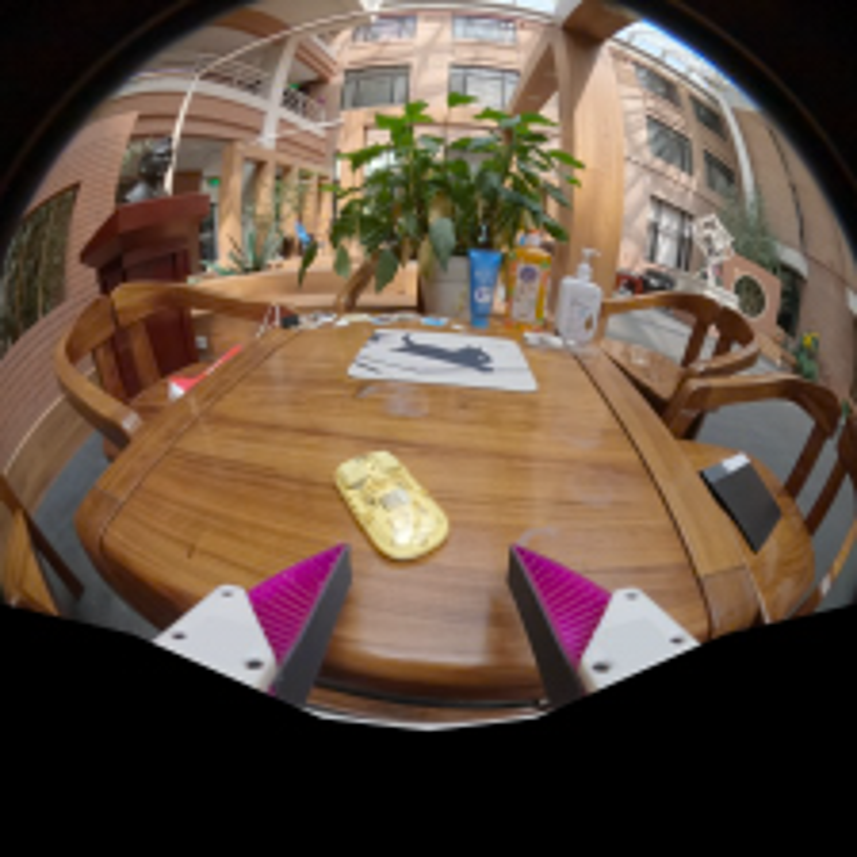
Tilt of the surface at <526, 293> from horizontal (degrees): 88
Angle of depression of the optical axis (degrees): 34
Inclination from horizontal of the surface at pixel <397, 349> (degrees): 1
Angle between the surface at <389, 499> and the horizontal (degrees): 9
